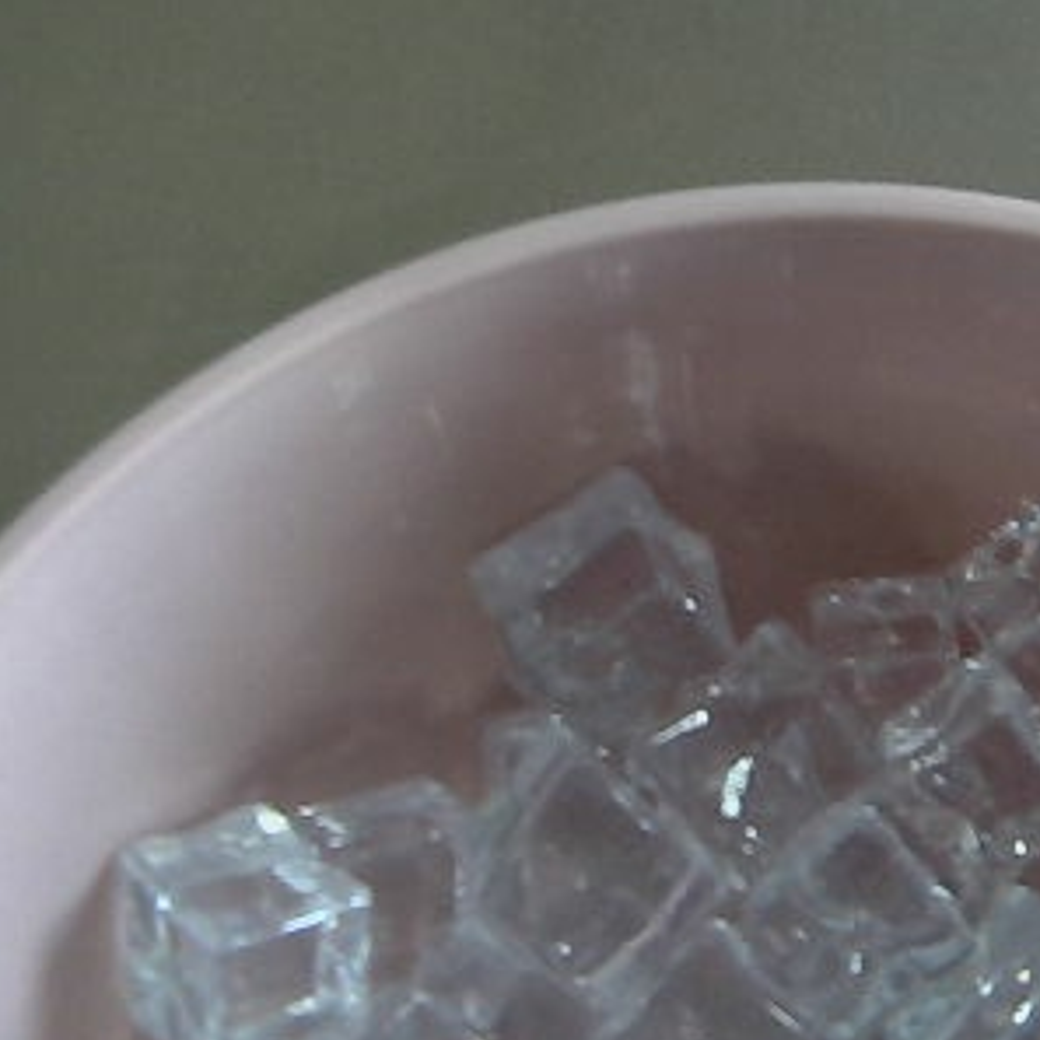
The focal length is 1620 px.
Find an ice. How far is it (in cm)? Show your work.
Position in the image: (600, 597)
Opposite edges: (514, 672), (705, 547)
Size in the image = sqrt((705 - 514)^2 + (672 - 547)^2) = 228 px
True size: about 2.8 cm
Distance = focal length * true size / size in the image = 1620 * 2.8 / 228 = 19.9 cm
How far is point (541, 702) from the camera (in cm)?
19.8
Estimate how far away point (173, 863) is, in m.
0.18
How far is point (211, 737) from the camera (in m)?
0.19
